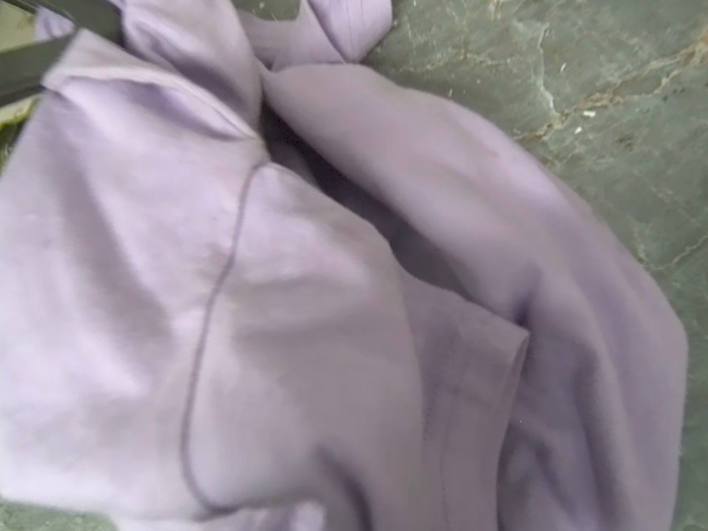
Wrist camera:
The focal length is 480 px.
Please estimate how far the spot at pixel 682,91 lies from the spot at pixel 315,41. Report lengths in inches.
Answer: Roughly 5.5 in
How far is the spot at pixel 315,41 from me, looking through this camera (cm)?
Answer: Roughly 20.5 cm
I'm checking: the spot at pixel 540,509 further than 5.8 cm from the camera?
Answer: Yes
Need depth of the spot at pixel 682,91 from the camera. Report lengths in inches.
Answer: Roughly 6.8 in
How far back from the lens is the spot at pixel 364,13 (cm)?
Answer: Roughly 21.0 cm
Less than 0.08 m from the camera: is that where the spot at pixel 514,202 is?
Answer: No
